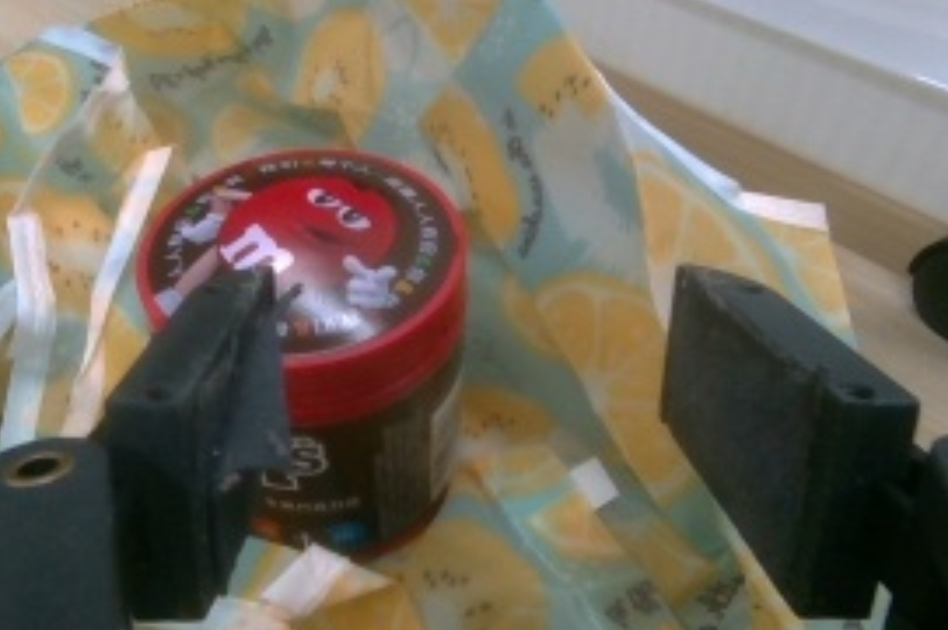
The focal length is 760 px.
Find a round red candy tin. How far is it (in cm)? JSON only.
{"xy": [337, 215], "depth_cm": 15.2}
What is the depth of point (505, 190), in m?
0.176
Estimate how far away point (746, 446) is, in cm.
8.3
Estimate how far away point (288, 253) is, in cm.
14.4
